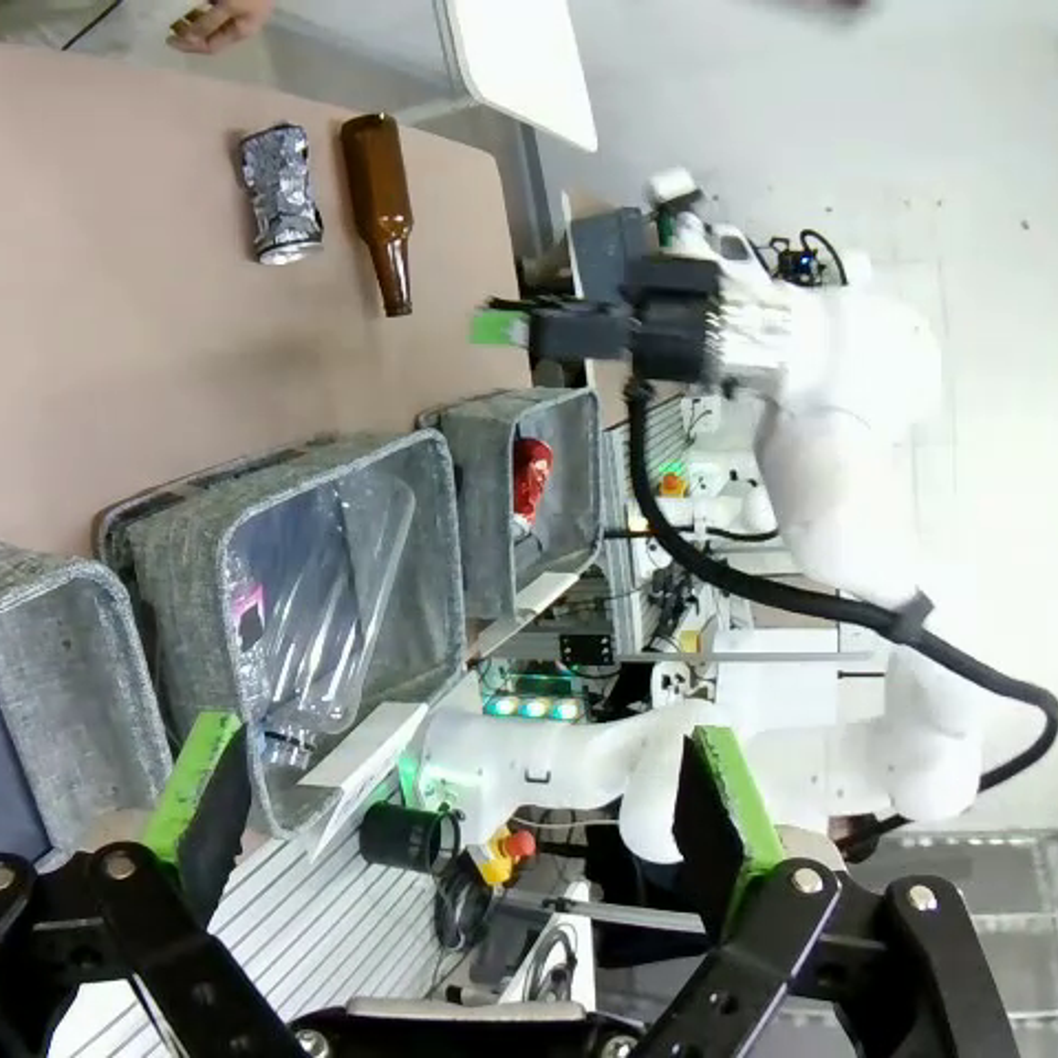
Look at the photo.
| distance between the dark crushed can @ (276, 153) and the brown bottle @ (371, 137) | 152 millimetres |
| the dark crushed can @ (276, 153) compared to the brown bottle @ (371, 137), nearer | the dark crushed can |
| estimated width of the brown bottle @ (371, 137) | 51 millimetres |
